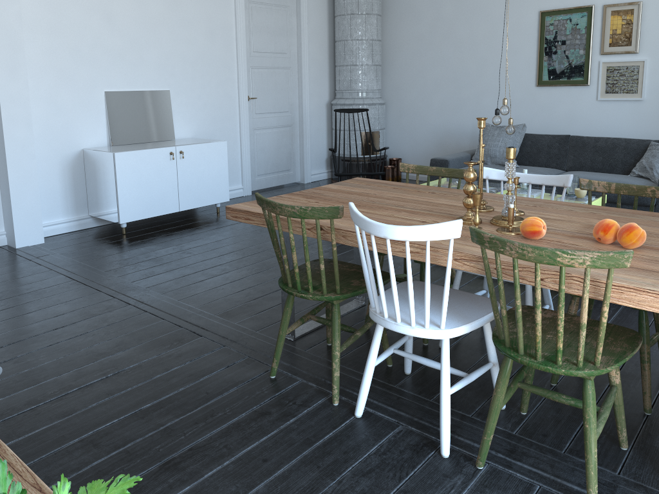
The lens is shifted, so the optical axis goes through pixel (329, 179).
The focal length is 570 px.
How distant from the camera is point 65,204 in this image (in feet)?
16.5

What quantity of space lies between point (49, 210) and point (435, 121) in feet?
14.9

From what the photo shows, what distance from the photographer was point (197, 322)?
3.08m

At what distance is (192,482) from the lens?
185 cm

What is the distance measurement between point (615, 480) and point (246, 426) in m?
1.27

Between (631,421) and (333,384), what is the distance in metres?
1.13

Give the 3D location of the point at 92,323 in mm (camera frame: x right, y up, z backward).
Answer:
(-1292, -789, -3095)

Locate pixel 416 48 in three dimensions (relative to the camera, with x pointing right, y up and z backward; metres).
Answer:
(1.12, 1.68, -7.26)

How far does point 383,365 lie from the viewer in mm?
2595

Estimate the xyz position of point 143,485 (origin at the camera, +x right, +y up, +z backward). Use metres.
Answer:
(-0.60, -0.99, -1.83)

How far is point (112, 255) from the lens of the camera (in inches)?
171

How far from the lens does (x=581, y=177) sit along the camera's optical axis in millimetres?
5204

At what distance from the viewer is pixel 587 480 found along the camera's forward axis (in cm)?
168

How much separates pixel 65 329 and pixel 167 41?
11.2 feet

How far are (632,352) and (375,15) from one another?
6.04 metres

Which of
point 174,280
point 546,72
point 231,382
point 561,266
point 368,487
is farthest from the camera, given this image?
point 546,72

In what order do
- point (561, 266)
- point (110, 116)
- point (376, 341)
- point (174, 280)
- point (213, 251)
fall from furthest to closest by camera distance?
point (110, 116)
point (213, 251)
point (174, 280)
point (376, 341)
point (561, 266)

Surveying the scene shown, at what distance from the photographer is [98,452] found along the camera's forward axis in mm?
2008

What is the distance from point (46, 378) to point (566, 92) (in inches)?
220

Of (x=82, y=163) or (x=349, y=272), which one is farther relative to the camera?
(x=82, y=163)

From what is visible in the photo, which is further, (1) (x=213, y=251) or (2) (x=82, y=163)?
(2) (x=82, y=163)

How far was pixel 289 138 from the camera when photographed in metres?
7.19

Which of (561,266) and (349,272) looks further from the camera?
(349,272)
